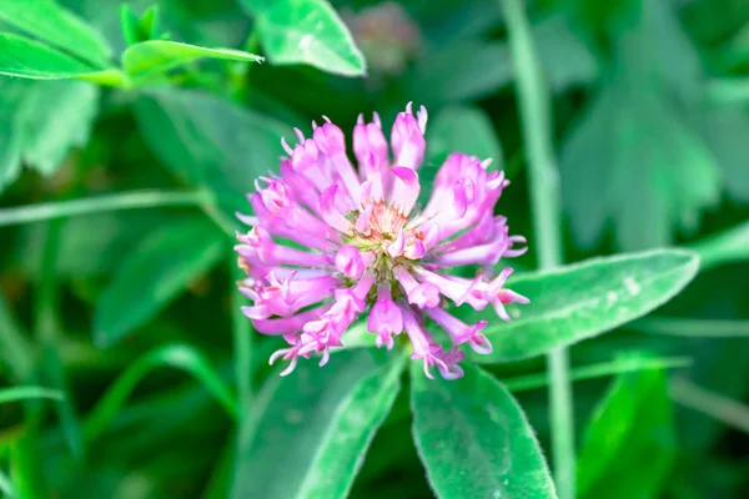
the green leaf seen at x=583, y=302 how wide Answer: 0.8 cm
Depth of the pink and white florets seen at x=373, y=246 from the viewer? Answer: 13.1 cm
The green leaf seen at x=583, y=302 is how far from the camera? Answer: 13.4 cm
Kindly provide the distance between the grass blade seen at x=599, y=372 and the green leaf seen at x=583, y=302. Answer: 2.0 cm
